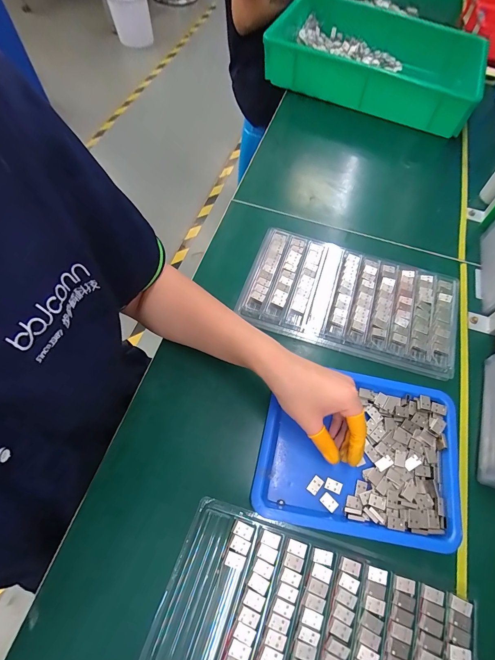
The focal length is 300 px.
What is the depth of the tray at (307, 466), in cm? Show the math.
Endpoints: (252, 482), (459, 481)
Actual span ≈ 22.9 cm
Span in the image = √((459 − 252)² + (482 − 481)²) = 207 px
Distance from the camera = focal length × actual span / span in the image = 300 × 22.9 / 207 = 33.2 cm
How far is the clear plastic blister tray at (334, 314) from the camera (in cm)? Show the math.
Endpoints: (249, 273), (456, 331)
Actual span ≈ 30.6 cm
Span in the image = √((456 − 249)² + (331 − 273)²) = 215 px
Distance from the camera = focal length × actual span / span in the image = 300 × 30.6 / 215 = 42.7 cm
